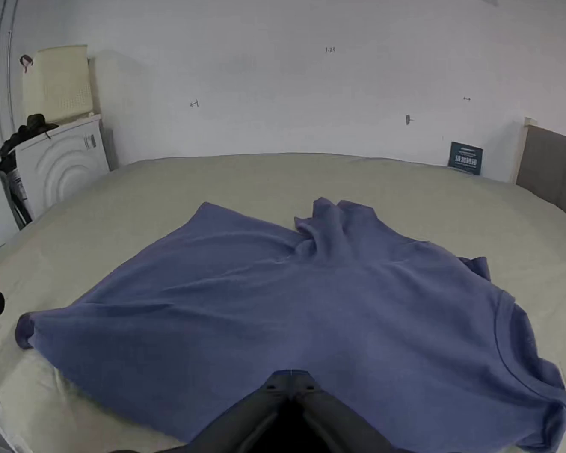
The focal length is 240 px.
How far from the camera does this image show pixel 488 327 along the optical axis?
0.177m

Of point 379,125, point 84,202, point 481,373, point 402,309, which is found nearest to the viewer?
point 481,373

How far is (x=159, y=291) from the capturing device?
26.1cm

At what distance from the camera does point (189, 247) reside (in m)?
0.337

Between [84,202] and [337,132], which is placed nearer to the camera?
[84,202]

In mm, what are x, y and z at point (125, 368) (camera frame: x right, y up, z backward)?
(-145, -120, -163)

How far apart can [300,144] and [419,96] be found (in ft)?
1.855

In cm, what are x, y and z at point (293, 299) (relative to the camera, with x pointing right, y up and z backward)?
(1.1, -7.6, -24.8)

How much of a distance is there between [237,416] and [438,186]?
0.760 meters

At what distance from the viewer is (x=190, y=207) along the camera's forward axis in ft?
1.709

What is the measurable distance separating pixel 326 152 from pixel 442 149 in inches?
20.78

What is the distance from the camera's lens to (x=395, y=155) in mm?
981

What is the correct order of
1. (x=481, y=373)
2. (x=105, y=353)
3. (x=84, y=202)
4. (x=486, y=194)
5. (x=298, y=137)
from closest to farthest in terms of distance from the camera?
(x=481, y=373), (x=105, y=353), (x=486, y=194), (x=84, y=202), (x=298, y=137)

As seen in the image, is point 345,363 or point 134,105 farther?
point 134,105

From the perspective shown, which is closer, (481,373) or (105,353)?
(481,373)

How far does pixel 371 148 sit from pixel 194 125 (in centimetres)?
83.9

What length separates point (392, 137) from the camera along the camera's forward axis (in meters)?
0.951

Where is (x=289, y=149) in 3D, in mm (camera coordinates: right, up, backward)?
(27, 353, -1084)

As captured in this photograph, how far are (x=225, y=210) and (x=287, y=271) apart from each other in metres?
0.196

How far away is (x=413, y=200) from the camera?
511 mm

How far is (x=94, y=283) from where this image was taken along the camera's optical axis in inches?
11.91

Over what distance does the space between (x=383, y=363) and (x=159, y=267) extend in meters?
0.290

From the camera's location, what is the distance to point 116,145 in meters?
1.242
